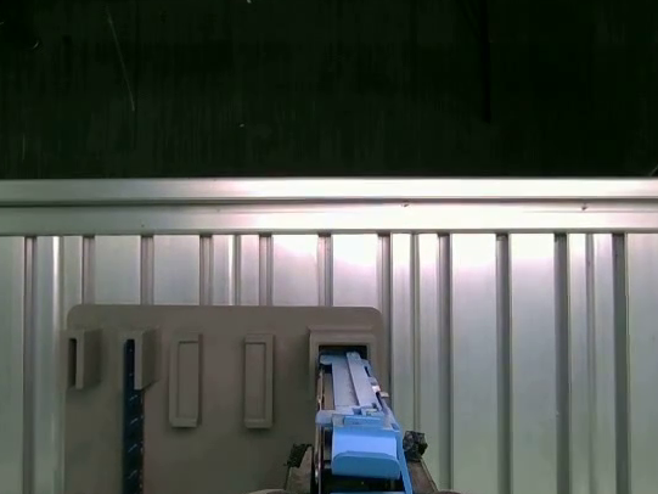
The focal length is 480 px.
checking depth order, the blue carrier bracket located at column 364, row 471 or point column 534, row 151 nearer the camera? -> the blue carrier bracket located at column 364, row 471
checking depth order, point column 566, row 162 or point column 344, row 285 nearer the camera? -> point column 344, row 285
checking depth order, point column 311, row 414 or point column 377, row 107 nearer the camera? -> point column 311, row 414
